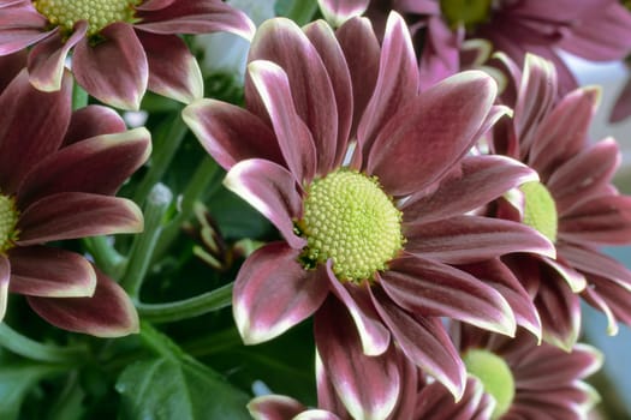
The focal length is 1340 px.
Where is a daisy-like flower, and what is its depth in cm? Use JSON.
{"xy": [364, 201], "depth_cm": 21.6}
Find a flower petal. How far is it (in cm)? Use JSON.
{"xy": [303, 82], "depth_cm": 20.6}
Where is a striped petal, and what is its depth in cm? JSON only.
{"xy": [77, 217], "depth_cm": 20.1}
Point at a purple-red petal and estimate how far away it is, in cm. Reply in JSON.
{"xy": [275, 293], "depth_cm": 19.4}
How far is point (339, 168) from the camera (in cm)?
22.2
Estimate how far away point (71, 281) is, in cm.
19.7
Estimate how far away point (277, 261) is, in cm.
19.8
